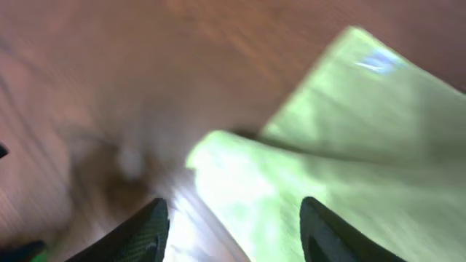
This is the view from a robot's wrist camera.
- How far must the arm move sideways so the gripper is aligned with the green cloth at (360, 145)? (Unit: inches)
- Right 5.3 inches
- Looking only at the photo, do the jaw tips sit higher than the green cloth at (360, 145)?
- No
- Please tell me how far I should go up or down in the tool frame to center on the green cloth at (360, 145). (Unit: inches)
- Down 1.8 inches
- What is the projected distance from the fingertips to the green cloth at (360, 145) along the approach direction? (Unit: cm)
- ~14.6 centimetres
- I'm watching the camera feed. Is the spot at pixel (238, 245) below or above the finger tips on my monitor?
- Below
